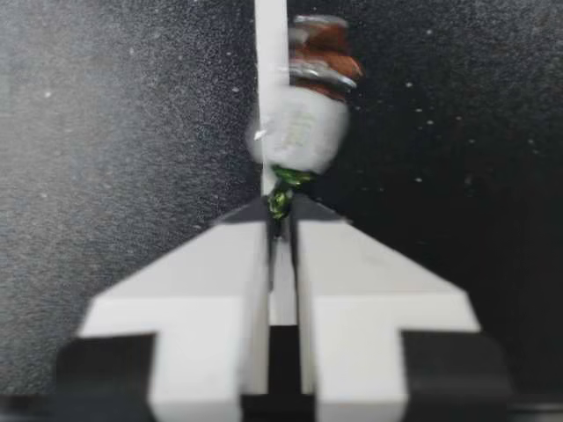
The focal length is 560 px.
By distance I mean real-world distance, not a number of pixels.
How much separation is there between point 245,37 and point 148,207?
0.054m

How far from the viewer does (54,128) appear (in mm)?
155

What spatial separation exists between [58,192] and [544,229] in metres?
0.136

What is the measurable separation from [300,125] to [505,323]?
80 millimetres

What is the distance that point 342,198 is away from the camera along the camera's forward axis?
0.154 meters

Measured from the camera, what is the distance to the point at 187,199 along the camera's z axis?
0.509 ft

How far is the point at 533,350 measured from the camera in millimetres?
157

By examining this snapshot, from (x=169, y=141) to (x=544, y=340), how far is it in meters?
0.118

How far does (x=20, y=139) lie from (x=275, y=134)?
0.239 ft

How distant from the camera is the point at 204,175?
0.154 meters

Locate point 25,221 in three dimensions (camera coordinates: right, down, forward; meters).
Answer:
(-0.071, 0.001, 0.157)

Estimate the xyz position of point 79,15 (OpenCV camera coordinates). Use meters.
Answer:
(-0.054, -0.056, 0.152)

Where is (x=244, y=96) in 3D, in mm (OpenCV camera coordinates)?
(-9, -33, 152)

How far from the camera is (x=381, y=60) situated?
151 millimetres

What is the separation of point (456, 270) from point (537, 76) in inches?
2.25

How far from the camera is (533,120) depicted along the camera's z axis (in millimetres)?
153

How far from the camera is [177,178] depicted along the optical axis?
15.5cm

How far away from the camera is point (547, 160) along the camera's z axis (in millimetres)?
153
